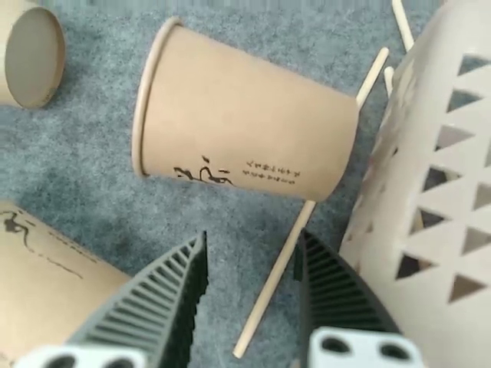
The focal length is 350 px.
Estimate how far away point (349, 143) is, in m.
0.143
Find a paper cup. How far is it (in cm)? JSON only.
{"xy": [245, 123], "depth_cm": 13.6}
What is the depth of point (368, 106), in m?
0.208
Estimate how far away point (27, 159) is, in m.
0.197
